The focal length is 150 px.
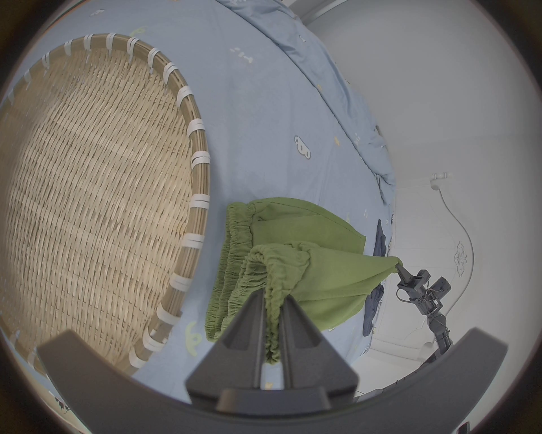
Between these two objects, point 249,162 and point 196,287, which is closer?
point 196,287

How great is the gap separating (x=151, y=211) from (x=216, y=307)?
121mm

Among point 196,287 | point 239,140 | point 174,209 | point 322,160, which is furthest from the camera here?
point 322,160

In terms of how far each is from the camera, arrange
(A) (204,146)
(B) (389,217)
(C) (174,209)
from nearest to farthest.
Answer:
1. (A) (204,146)
2. (C) (174,209)
3. (B) (389,217)

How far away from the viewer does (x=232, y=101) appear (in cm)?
17.5

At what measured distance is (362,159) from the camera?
55.3 centimetres

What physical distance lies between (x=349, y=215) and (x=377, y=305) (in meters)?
0.629

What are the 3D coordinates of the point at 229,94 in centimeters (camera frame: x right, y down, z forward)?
(-6.1, -18.2, 17.2)

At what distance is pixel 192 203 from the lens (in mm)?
87

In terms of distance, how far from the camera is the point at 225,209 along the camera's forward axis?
0.168 meters

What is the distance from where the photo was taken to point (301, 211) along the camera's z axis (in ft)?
0.752

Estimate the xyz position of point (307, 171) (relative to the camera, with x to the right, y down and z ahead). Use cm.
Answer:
(7.2, -9.0, 27.4)

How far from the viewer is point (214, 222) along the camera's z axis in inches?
6.25

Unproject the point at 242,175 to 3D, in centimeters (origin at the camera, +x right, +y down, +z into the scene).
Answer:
(-3.7, -5.4, 18.4)

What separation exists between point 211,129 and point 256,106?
0.100 meters

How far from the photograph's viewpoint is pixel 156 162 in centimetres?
10.7

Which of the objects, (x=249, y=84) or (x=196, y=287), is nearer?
(x=196, y=287)

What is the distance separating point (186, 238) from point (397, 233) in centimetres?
132.9

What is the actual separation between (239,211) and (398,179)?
1.616m

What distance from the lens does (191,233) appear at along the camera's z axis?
83 mm

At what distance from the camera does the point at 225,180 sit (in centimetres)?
16.9

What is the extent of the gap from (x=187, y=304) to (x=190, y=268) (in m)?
0.093

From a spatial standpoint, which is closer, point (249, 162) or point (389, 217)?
point (249, 162)
